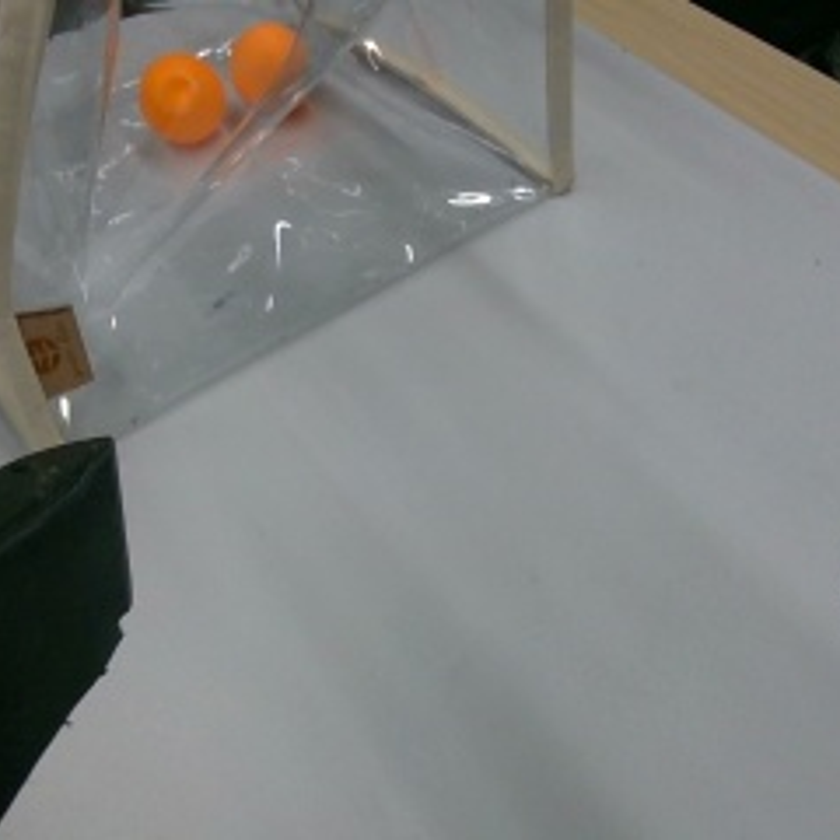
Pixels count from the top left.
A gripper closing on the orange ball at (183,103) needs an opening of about four centimetres.
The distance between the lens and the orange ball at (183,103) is thirty-eight centimetres.
